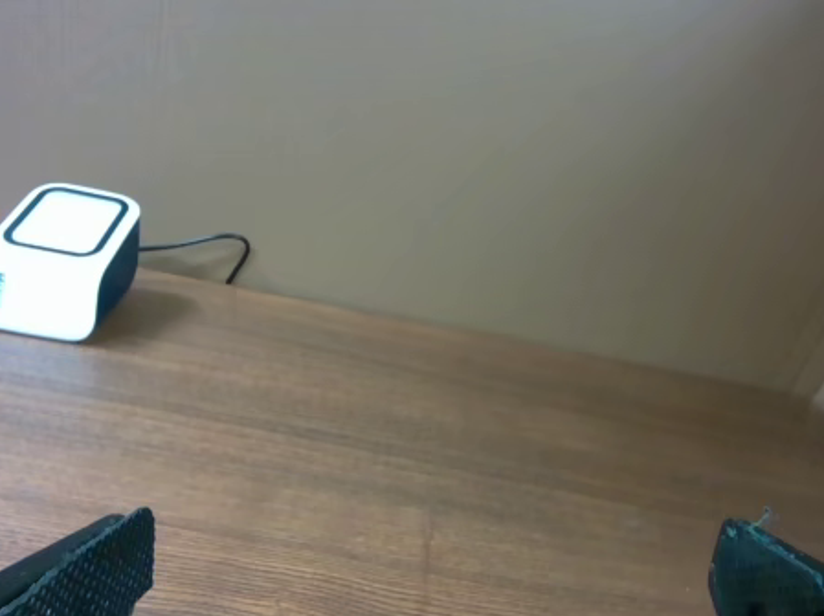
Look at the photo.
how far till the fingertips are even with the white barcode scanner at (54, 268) 13.6 in from the fingertips.
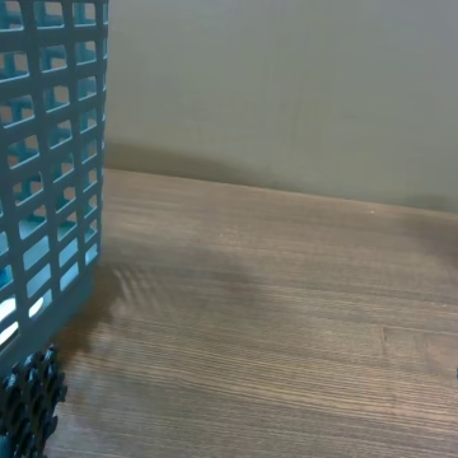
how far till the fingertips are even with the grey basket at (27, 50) 6.2 in from the fingertips.
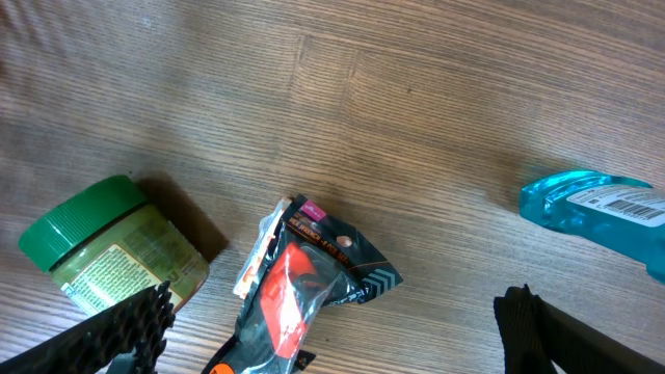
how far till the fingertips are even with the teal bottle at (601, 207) 3.5 in from the fingertips.
